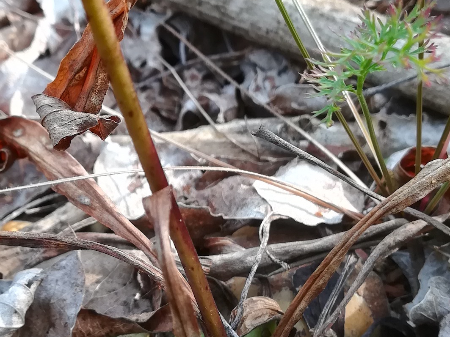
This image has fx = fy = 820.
Q1. please estimate depth for the cluster of green sprouts at (x=375, y=57)
I need it in metres. Answer in JSON.
A1. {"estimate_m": 0.212}

Q2. What distance is the dried leaf sheath at (x=85, y=59) from the camera at (metres)? Answer in JSON.
A2. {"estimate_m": 0.207}

Q3. what depth is the spot at pixel (x=442, y=298) at
I need it in metres. Answer in JSON.
A3. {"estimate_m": 0.260}

Q4. Checking: how far is the spot at pixel (x=141, y=309) from the cluster of green sprouts at (x=375, y=57) (metres)? Answer in JSON.
A4. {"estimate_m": 0.121}

Q5. Checking: how far is the spot at pixel (x=300, y=258) from the dried leaf sheath at (x=85, y=59) (metres)? Answer in JSON.
A5. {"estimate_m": 0.112}

